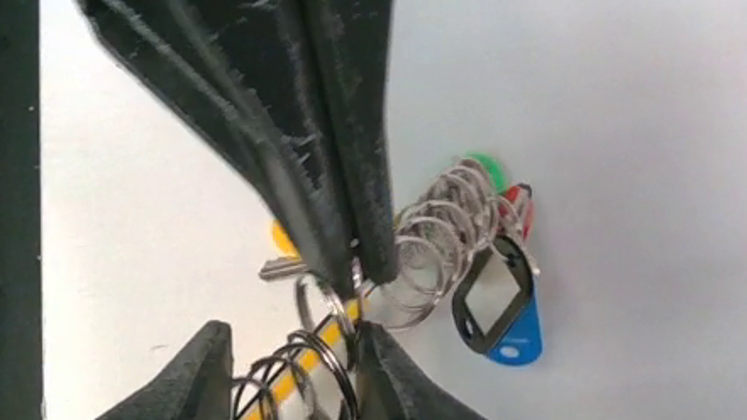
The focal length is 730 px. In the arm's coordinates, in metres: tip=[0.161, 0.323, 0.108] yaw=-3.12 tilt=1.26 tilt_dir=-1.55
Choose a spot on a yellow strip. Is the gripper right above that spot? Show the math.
Yellow strip: at (285, 385)
Where the gripper would land: (288, 417)
Offset right in the image ≈ -0.001 m
Offset up in the image ≈ 0.011 m
Image right, in the arm's axes = (cos(yaw), sin(yaw)) = (cos(-3.12), sin(-3.12)) = (-1.000, -0.022)
Image up, in the arm's axes = (-sin(yaw), cos(yaw)) = (0.022, -1.000)
Move = offset right * image right + offset up * image up = -0.001 * (-1.000, -0.022) + 0.011 * (0.022, -1.000) = (0.001, -0.011) m
Target = tip + move = (0.161, 0.323) + (0.001, -0.011) = (0.162, 0.312) m
Length of the move = sqrt(0.001^2 + (-0.011)^2) = 0.011 m
Lined up (within 0.02 m)? 0.011 < 0.02, so yes
